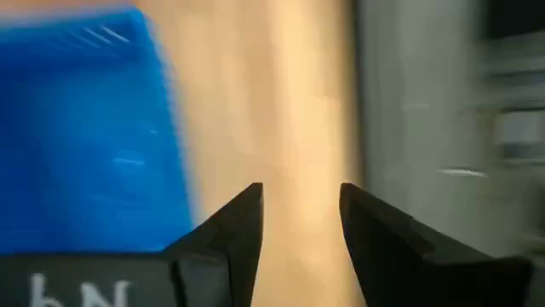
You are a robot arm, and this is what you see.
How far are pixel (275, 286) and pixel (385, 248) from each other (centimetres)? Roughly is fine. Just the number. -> 26
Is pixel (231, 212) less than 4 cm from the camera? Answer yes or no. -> no
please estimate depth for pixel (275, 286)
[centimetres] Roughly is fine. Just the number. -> 31
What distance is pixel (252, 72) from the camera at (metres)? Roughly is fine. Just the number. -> 0.26
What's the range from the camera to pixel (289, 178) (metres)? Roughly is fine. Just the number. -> 0.29
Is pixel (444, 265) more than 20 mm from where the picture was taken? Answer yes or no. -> yes
